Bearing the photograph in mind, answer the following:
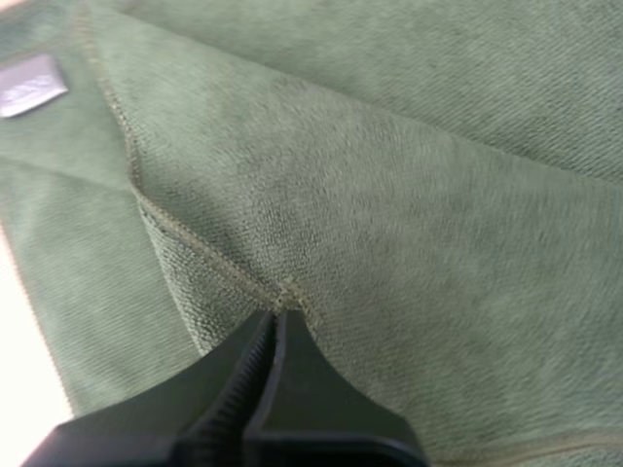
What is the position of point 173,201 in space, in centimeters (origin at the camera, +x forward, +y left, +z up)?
(19.9, 7.7, 1.6)

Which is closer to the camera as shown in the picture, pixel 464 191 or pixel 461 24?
pixel 461 24

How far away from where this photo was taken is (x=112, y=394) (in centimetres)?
18.7

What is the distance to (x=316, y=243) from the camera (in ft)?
0.623

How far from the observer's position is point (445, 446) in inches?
6.93

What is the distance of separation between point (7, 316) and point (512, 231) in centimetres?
26.6

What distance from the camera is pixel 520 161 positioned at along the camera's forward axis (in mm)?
188

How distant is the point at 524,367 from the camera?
0.177 m

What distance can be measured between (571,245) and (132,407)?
0.631 ft

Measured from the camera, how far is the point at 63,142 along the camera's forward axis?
0.630 ft

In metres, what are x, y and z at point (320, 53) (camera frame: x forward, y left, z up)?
(0.172, -0.001, 0.081)

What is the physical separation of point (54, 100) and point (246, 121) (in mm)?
100

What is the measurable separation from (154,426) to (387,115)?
0.555 ft

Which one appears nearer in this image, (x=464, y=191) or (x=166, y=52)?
(x=464, y=191)

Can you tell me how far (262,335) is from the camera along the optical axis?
11.8 centimetres

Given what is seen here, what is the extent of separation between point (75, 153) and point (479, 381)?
0.230m

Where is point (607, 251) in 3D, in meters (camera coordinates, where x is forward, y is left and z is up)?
(0.174, -0.135, -0.009)

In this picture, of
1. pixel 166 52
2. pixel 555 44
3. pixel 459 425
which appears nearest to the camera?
pixel 555 44

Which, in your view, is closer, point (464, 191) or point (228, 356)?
point (228, 356)

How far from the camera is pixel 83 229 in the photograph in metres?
0.191

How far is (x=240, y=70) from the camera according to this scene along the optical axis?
205 mm

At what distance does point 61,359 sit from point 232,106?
0.160 metres

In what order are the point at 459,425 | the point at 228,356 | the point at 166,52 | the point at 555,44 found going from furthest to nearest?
the point at 166,52 → the point at 459,425 → the point at 555,44 → the point at 228,356
